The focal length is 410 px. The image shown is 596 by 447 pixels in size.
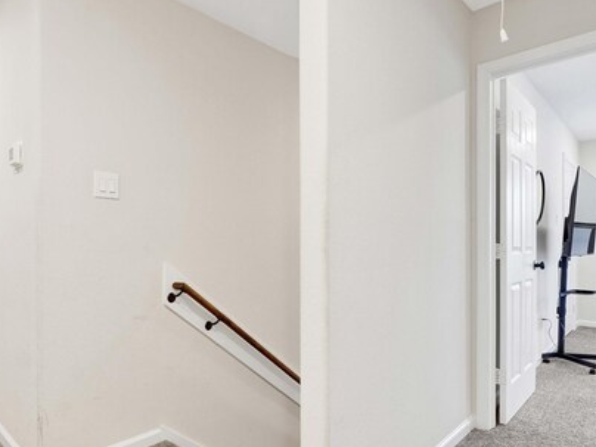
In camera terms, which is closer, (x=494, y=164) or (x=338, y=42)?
(x=338, y=42)

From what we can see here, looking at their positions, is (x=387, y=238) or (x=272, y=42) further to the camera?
(x=272, y=42)

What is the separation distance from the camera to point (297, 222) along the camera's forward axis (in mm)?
3122

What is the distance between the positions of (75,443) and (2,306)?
33.8 inches

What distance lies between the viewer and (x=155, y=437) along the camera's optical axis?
2.01 metres

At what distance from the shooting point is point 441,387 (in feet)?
6.97

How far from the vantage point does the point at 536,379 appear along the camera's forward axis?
3.43m

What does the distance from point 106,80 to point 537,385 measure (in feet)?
11.8

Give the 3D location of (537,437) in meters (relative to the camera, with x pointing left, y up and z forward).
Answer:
(-1.31, -1.19, 2.37)

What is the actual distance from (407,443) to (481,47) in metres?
2.18

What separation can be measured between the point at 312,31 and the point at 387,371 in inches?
51.5

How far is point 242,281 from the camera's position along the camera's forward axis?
264cm

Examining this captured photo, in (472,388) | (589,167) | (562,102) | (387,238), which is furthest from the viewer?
(589,167)

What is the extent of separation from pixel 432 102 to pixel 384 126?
0.54 meters

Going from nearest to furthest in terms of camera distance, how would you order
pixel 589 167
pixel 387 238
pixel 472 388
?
pixel 387 238 < pixel 472 388 < pixel 589 167

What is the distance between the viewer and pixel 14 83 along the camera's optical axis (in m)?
1.96

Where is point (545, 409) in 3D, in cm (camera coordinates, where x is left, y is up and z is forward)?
(-158, -122, 280)

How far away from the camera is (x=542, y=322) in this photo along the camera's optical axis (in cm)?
408

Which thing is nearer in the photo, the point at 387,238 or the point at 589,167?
the point at 387,238

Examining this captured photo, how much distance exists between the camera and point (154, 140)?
2155 millimetres

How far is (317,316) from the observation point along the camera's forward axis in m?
1.39

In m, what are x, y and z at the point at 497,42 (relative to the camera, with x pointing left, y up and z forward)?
(-1.09, 1.00, 2.54)

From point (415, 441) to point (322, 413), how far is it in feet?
2.46
